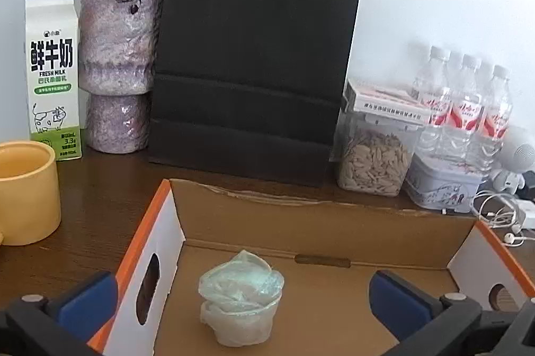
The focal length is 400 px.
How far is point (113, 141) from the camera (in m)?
0.563
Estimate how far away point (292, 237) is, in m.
0.385
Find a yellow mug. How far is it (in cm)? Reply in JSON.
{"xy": [12, 206], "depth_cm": 32.4}
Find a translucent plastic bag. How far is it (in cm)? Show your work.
Pixel: (241, 292)
Edges: (198, 287), (276, 310)
Span in pixels = √((276 − 198)² + (310 − 287)²) = 81 px
Actual span ≈ 5.7 cm
Distance = focal length × actual span / span in pixels = 400 × 5.7 / 81 = 28.1 cm
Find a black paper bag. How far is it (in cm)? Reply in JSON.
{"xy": [256, 17], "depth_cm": 48.1}
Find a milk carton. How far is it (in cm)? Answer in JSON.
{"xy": [50, 15], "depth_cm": 44.2}
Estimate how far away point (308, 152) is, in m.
0.541
